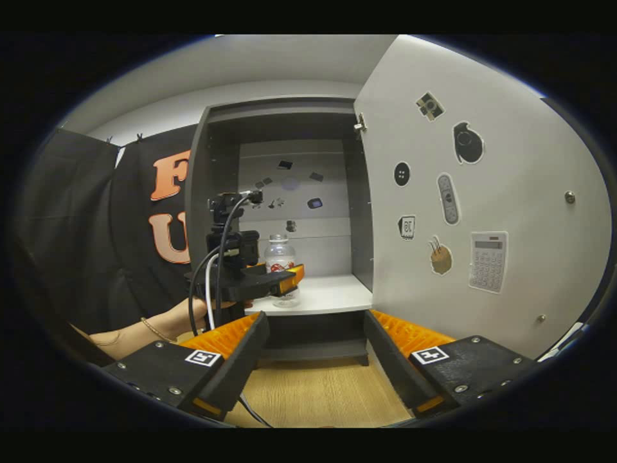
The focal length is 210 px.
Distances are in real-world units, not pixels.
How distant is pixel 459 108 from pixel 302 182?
652mm

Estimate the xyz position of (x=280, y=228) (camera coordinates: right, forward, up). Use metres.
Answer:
(-0.102, 0.741, 0.012)

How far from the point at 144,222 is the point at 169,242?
0.230 metres

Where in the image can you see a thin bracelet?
(157, 331)

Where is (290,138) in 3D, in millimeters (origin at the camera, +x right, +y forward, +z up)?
(-67, 688, 393)

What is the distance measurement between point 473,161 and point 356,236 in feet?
1.812

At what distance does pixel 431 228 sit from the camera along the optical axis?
0.665 ft

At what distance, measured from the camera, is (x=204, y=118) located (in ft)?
1.338

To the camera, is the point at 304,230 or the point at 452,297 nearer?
the point at 452,297

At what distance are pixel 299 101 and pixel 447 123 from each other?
0.474m

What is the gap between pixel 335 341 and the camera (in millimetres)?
562

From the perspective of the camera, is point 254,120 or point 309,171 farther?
point 309,171

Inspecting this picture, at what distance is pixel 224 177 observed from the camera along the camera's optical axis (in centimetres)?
57.6

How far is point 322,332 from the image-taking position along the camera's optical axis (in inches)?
24.48

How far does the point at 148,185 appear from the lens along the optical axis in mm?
882

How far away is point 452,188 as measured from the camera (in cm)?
15.8

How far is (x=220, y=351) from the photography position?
82 millimetres

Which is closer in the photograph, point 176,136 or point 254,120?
point 254,120
